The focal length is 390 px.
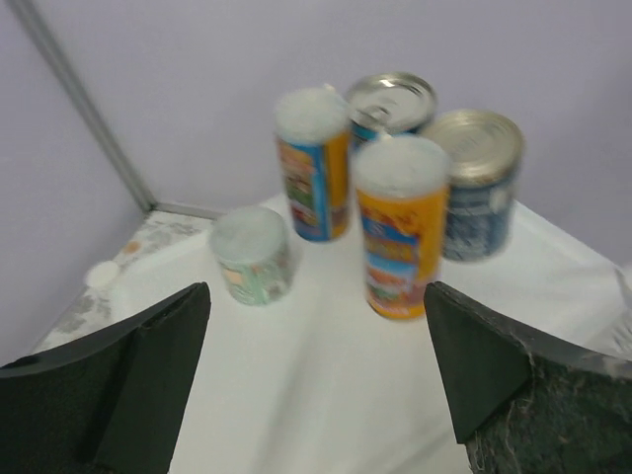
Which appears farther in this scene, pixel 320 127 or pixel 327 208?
pixel 327 208

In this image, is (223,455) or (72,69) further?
(72,69)

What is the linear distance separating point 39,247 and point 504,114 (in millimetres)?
868

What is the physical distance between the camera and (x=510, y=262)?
356mm

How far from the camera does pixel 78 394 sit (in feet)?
0.229

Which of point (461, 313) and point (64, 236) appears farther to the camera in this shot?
point (64, 236)

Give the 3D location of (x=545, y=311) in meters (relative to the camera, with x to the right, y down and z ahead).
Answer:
(0.184, 0.057, 0.312)

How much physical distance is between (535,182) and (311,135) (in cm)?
45.5

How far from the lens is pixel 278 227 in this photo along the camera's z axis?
33.4cm

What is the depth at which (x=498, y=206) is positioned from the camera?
12.52 inches

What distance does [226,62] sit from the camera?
0.624 metres

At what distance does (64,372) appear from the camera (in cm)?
6.8

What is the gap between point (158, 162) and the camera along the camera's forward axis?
2.868ft

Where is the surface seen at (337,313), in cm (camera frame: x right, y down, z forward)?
(1.6, 6.5, 34.9)

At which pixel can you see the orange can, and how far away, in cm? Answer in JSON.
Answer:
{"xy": [400, 229], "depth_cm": 26.1}

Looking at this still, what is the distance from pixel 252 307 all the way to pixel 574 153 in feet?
1.649

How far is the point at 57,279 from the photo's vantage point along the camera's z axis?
808 millimetres

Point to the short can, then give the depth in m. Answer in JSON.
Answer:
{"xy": [252, 255], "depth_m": 0.317}

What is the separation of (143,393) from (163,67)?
2.328 feet
